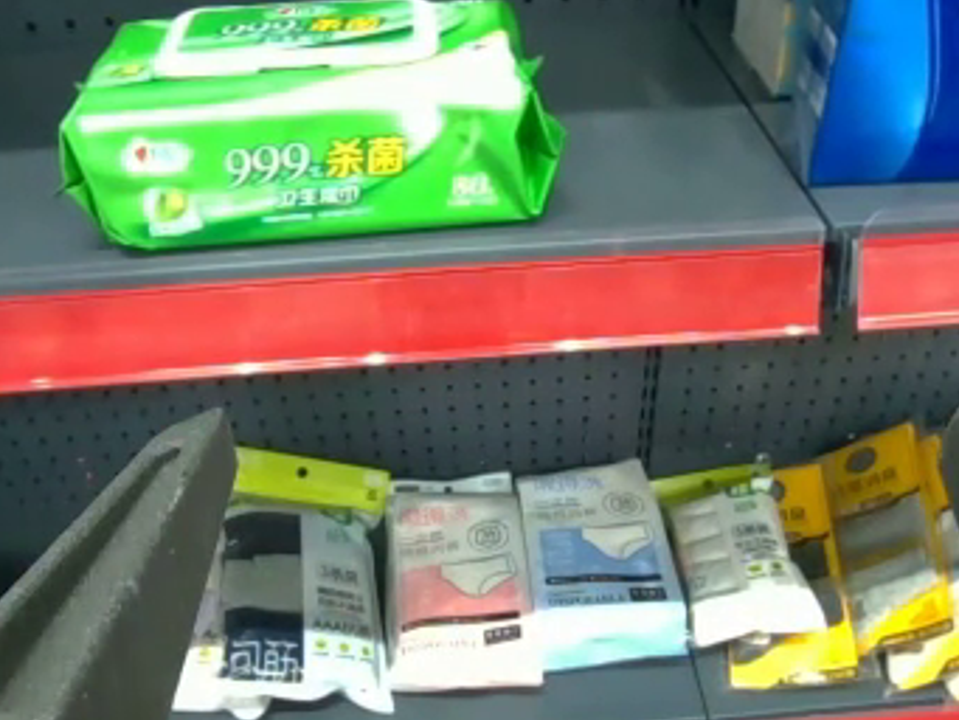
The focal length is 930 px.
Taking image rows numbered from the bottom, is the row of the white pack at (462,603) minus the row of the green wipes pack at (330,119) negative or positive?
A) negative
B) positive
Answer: A
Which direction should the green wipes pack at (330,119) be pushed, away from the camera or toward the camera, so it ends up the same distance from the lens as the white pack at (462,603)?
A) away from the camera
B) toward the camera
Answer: A
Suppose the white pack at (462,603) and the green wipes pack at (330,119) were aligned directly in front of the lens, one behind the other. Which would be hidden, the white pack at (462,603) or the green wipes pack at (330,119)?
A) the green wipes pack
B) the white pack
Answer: B
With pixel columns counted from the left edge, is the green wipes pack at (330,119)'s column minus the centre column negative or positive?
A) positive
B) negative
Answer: B
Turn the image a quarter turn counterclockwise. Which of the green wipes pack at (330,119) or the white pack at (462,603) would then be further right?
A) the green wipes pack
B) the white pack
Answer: B
